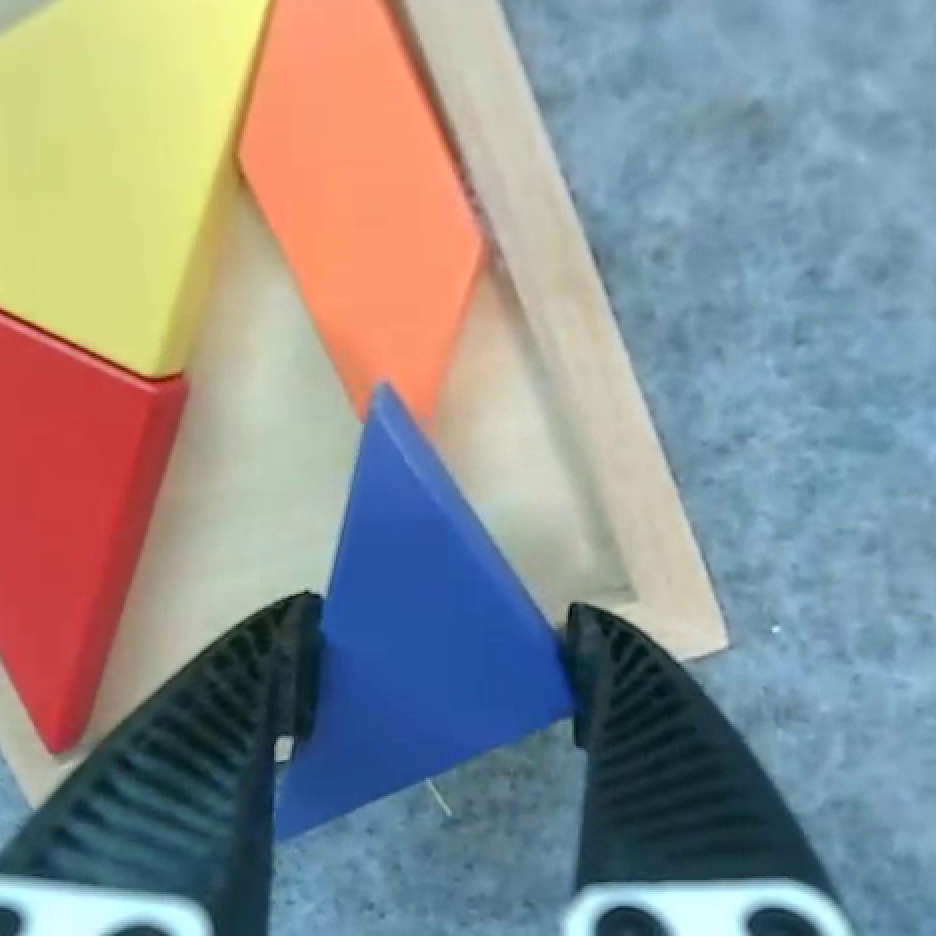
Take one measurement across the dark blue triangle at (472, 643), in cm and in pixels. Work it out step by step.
Actual size: about 3.1 cm
Edges: (324, 609), (561, 664)
Size in pixels = sqrt((561 - 324)^2 + (664 - 609)^2) = 243 px
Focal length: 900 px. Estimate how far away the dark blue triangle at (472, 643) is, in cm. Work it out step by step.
Distance = focal length * actual size / size in pixels = 900 * 3.1 / 243 = 11.5 cm
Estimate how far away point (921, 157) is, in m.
0.105
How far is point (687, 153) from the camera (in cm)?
11.2
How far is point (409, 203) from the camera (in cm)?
11.3
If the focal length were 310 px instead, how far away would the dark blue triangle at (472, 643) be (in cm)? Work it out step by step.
Distance = focal length * actual size / size in pixels = 310 * 3.1 / 243 = 4.0 cm
